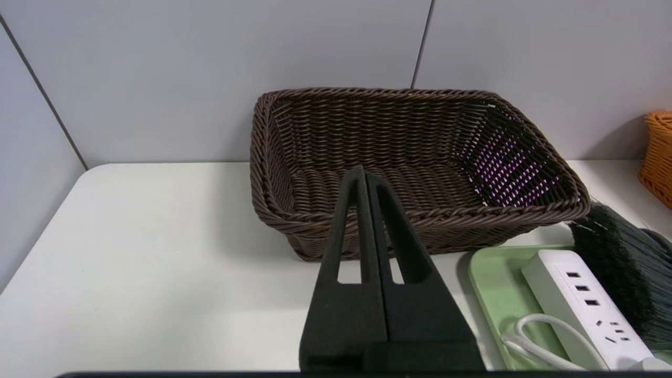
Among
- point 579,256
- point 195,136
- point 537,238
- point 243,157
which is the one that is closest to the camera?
point 579,256

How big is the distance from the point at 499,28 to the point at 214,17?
296 mm

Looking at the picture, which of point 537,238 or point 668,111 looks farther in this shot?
point 668,111

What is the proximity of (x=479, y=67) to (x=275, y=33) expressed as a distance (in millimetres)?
234

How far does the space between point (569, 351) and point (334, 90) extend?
33.4cm

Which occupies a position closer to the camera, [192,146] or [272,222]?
[272,222]

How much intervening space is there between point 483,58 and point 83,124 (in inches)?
18.38

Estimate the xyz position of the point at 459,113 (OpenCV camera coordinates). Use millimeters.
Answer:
(153, -96, 417)

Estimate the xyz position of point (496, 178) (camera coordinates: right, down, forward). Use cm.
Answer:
(19.1, -1.6, 39.8)

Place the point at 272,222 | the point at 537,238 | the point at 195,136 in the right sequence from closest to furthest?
1. the point at 272,222
2. the point at 537,238
3. the point at 195,136

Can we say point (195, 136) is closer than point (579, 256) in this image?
No

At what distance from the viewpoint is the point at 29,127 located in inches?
13.40

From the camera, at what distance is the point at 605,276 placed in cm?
31.8

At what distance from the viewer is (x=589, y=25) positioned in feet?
1.204

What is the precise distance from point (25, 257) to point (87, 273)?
0.073m

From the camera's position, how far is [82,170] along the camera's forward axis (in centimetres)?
42.4

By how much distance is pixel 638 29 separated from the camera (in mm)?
376

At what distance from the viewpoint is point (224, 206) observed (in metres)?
0.392

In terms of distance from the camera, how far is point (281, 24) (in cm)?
33.9

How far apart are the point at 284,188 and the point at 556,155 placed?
0.277 metres

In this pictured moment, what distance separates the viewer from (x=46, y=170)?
1.186 feet

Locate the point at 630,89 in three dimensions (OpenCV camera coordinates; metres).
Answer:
(0.379, -0.131, 0.430)

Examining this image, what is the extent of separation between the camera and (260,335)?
0.288 m
